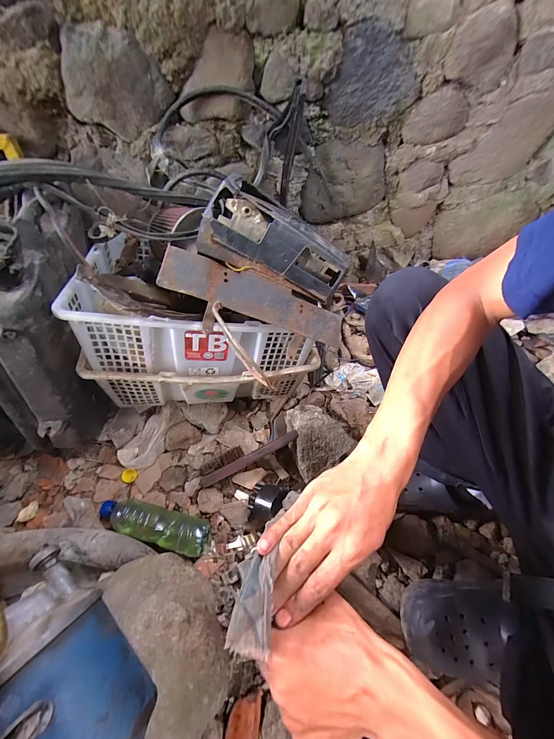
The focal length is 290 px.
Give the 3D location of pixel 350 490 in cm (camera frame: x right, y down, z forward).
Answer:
(6.6, 10.9, 26.6)

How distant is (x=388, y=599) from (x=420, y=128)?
1015 millimetres

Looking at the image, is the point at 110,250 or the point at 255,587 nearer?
the point at 255,587

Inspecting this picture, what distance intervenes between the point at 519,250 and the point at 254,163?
67.6 cm

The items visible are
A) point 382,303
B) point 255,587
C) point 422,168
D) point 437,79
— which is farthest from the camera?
point 422,168

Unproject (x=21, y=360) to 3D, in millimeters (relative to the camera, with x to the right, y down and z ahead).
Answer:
(-397, -14, 457)

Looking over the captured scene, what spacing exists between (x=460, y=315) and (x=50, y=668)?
50.9 centimetres

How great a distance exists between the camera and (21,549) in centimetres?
48.3

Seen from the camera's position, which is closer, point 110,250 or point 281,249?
point 281,249

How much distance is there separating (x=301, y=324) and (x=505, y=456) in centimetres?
37.4

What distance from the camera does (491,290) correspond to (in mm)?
308

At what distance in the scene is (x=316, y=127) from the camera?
0.706 m

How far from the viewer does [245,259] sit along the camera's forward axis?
51.0 cm

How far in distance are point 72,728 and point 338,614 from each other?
235mm

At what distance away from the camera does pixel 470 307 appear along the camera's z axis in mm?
318

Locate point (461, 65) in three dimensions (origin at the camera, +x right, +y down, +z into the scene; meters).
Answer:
(0.383, -0.631, 0.612)

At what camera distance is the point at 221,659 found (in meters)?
0.366

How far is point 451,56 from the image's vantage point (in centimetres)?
61.0

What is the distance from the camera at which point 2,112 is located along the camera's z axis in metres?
0.574

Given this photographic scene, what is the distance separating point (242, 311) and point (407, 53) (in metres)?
0.674

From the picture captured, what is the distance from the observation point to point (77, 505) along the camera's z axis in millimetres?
624

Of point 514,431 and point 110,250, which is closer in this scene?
point 514,431

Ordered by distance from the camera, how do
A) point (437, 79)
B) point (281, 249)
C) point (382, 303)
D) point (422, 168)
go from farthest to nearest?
point (422, 168) → point (437, 79) → point (281, 249) → point (382, 303)
